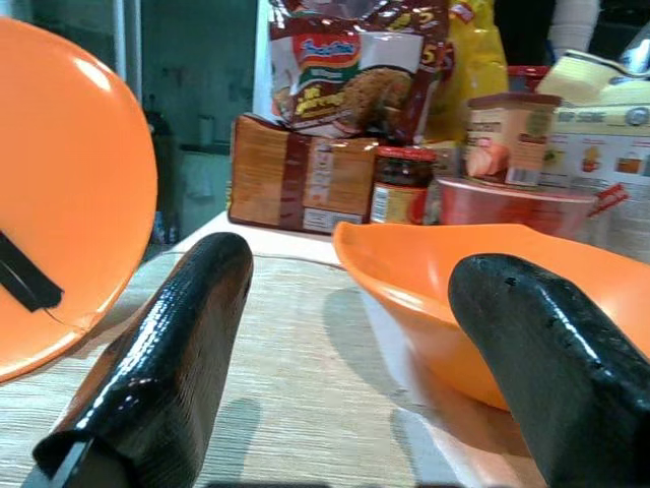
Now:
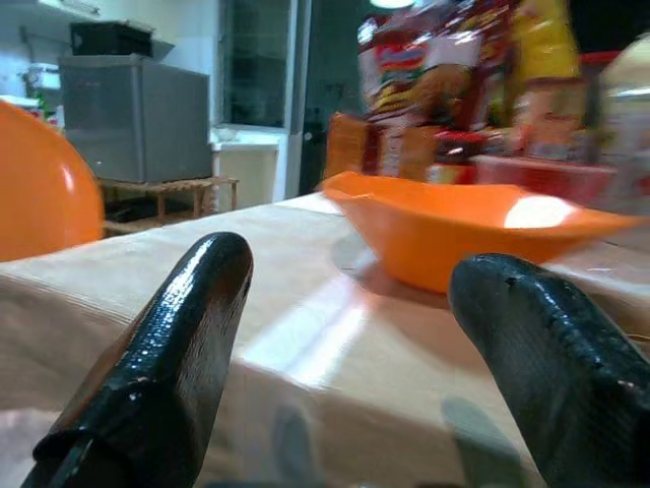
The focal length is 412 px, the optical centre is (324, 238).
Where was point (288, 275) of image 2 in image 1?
[347, 448]
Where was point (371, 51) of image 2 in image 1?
[286, 40]
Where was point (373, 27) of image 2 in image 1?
[282, 10]
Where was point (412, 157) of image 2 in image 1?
[346, 175]
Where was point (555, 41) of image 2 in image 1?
[492, 51]
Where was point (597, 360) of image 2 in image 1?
on the gripper
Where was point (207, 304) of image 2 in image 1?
on the gripper
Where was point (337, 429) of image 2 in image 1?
out of view
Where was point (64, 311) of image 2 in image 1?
out of view
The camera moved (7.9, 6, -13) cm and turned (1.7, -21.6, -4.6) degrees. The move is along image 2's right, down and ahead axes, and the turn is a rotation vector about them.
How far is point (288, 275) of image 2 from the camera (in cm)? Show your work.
Match in image 1: (347, 448)
Lens distortion: small
Without the rotation = (347, 448) rotated by (-1.7, 21.6, 4.6) degrees = (496, 492)
Shift in y = 492 − 275 = 217 px
Pixels from centre = 492 − 238 = 254 px
Depth = (focal length × move down − pixels from centre × move ahead) / shift = (412 × 6 − 254 × (-13)) / 217 = (2472 − (-3302)) / 217 = 5774 / 217 = 26.6 cm
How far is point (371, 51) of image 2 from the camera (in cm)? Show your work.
Match in image 1: (286, 40)
Lens distortion: small
Without the rotation = (286, 40) rotated by (-1.7, 21.6, 4.6) degrees = (460, 50)
Shift in x = 460 − 371 = 89 px
Pixels from centre = 460 − 324 = 136 px
Depth = (focal length × move right − pixels from centre × move ahead) / shift = (412 × 7.9 − 136 × (-13)) / 89 = (3254.8 − (-1768)) / 89 = 5022.8 / 89 = 56.4 cm
